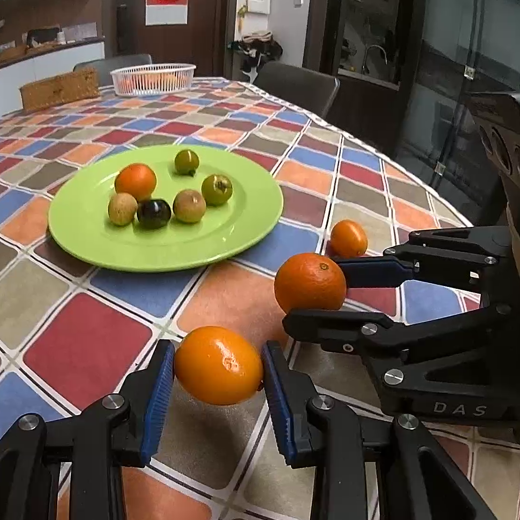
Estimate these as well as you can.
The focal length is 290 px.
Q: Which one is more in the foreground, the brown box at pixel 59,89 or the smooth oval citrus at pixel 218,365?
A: The smooth oval citrus, it seems.
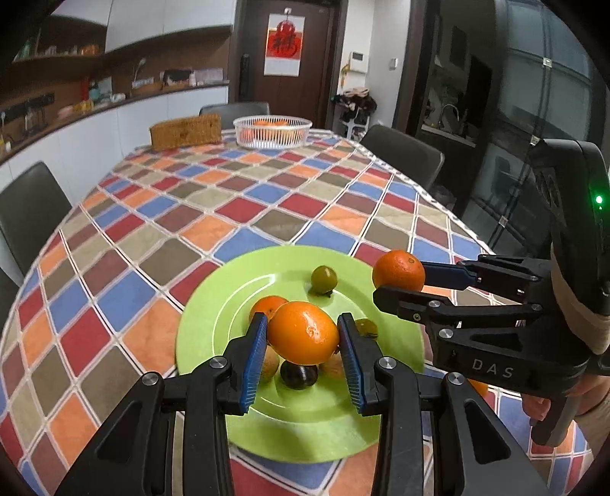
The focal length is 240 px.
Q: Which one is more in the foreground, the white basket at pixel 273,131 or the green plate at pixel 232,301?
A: The green plate, it seems.
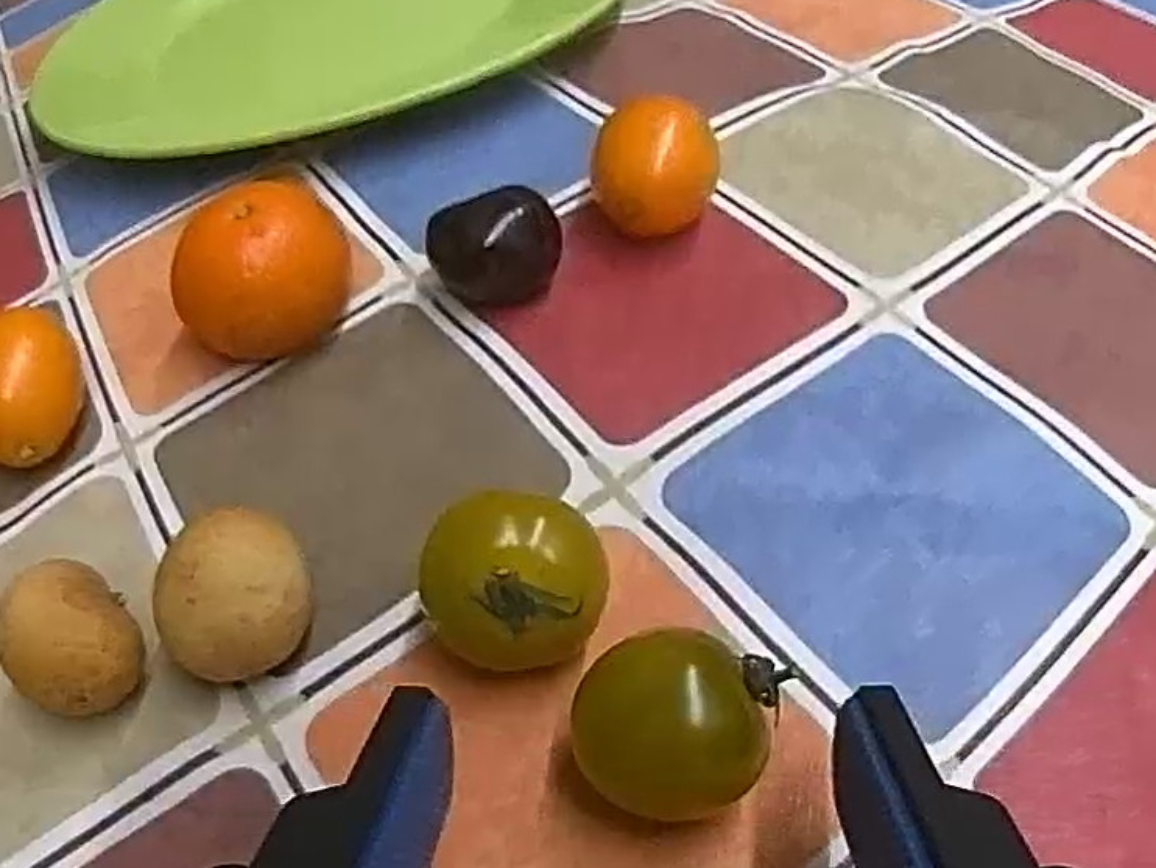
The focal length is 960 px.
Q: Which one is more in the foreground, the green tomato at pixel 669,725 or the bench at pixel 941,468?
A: The green tomato, it seems.
